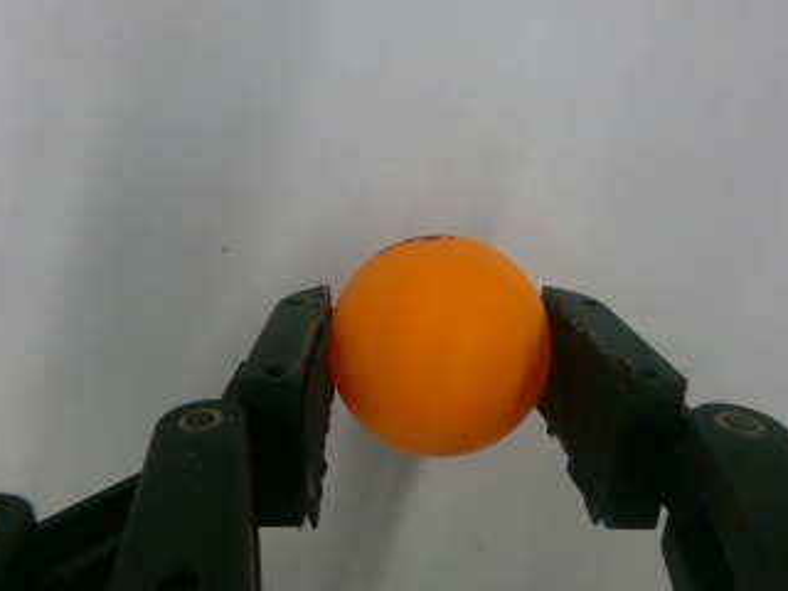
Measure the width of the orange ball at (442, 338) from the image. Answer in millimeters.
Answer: 35 mm
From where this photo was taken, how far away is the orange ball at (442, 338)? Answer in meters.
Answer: 0.078 m
